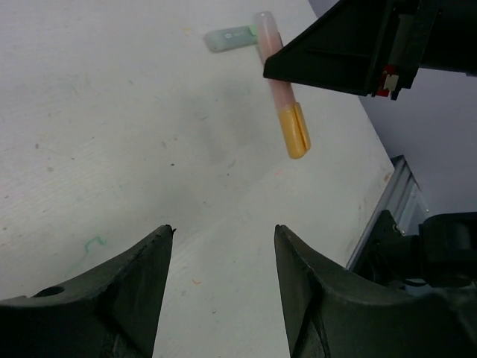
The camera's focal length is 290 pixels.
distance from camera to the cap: 24 cm
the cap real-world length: 4 cm
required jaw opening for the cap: 2 cm
